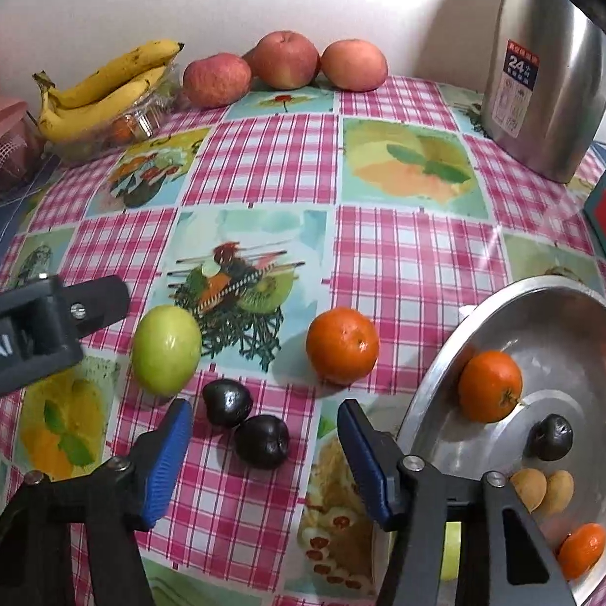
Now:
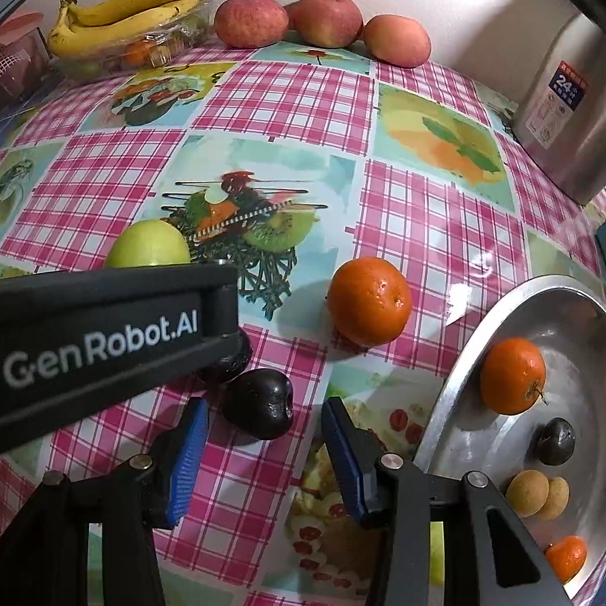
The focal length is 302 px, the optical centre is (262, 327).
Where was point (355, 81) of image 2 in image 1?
[320, 123]
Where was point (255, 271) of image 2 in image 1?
[250, 333]
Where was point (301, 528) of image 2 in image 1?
[311, 539]
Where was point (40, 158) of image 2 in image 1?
[56, 244]
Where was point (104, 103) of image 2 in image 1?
[103, 186]
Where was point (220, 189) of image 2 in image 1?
[213, 262]
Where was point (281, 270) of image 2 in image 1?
[271, 328]
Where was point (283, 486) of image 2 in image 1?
[292, 505]
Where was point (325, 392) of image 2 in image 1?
[318, 425]
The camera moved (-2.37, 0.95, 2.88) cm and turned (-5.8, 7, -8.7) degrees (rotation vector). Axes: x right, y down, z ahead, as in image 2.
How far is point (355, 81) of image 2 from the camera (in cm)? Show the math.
Same point in image 1: (320, 123)
Lens distortion: too large to triangulate
Depth ≈ 18.5 cm
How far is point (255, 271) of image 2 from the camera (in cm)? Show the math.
Same point in image 1: (250, 333)
Lens distortion: small
Without the rotation = (250, 333) rotated by (5.8, -7, 8.7) degrees = (214, 298)
Disparity in x = 214 - 255 = -41 px
Pixels from centre = 214 - 262 = -48 px
Depth = (focal length · move right - pixels from centre · move ahead) / disparity = (302 · (-2.37) - (-48) · 2.88) / (-41) = (-715.74 - (-138.24)) / (-41) = -577.5 / (-41) = 14.1 cm
